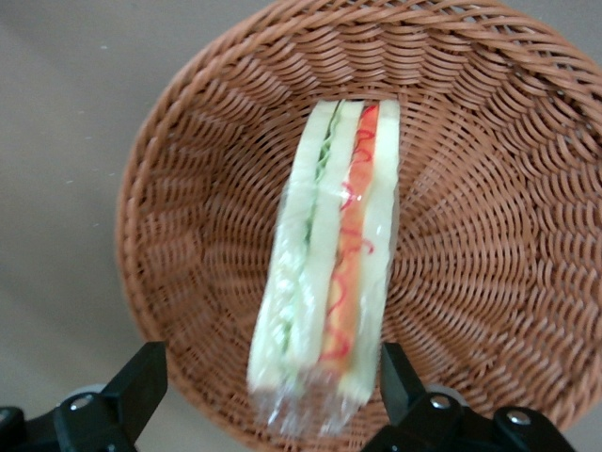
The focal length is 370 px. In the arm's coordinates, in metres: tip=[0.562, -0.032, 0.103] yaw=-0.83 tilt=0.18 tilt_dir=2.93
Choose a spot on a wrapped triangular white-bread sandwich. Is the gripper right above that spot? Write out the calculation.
Wrapped triangular white-bread sandwich: at (328, 263)
Spot straight below the gripper: (276, 347)
Error right in the image ≈ 0.024 m
Error up in the image ≈ 0.041 m
Image right, in the arm's axes = (cos(yaw), sin(yaw)) = (cos(-0.83), sin(-0.83)) = (0.675, -0.738)
Image up, in the arm's axes = (-sin(yaw), cos(yaw)) = (0.738, 0.675)
Move = error right × image right + error up × image up = 0.024 × (0.675, -0.738) + 0.041 × (0.738, 0.675) = (0.046, 0.010) m
Target = tip + move = (0.562, -0.032) + (0.046, 0.010) = (0.608, -0.022) m
Distance to move = √(0.046² + 0.010²) = 0.047 m
Lined up (within 0.02 m)? 0.047 ≥ 0.02, so no
